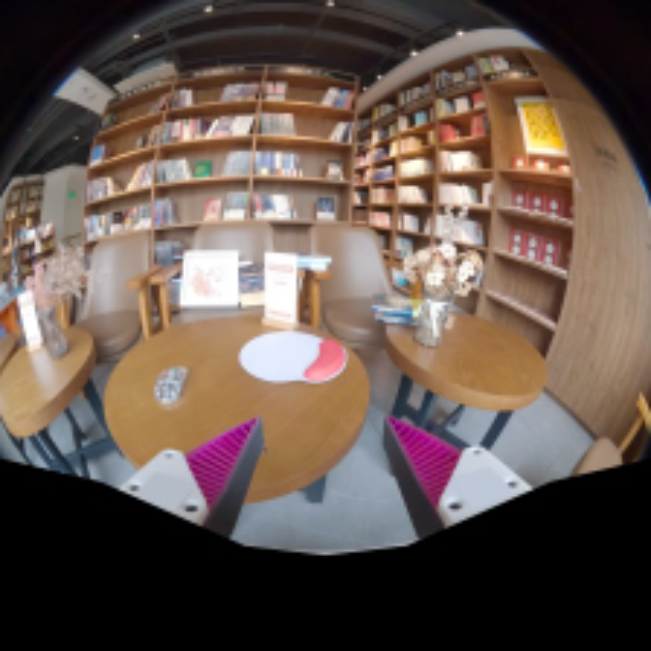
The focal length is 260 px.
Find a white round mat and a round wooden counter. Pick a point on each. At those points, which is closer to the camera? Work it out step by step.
White round mat: pixel (286, 356), depth ≈ 59.6 cm
Round wooden counter: pixel (204, 408), depth ≈ 40.3 cm
Compare the depths: 40.3 < 59.6
Answer: round wooden counter
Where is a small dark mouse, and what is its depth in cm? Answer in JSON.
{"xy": [170, 385], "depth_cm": 41.9}
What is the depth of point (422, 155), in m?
2.489
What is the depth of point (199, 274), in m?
1.135
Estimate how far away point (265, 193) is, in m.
2.123
